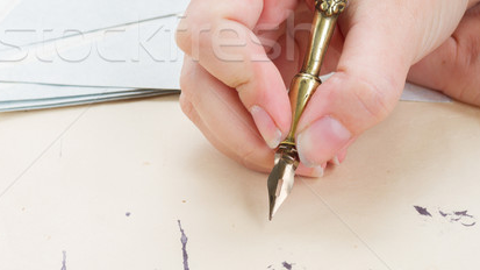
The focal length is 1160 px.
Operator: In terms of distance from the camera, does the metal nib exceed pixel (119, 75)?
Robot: no
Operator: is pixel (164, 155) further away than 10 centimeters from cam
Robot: yes
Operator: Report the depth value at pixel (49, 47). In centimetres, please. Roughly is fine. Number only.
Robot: 38
